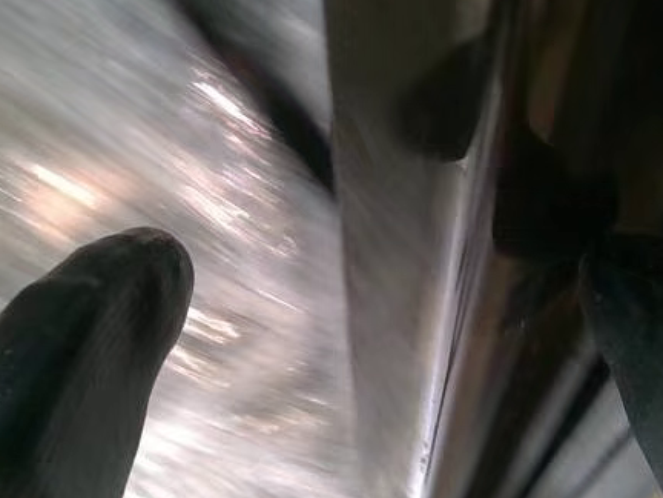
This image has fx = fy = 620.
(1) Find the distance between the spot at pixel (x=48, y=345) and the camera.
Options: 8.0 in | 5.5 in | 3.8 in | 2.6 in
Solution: 2.6 in
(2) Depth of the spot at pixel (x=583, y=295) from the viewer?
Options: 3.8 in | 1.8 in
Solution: 3.8 in
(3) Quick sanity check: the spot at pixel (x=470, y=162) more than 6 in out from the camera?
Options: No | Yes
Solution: No
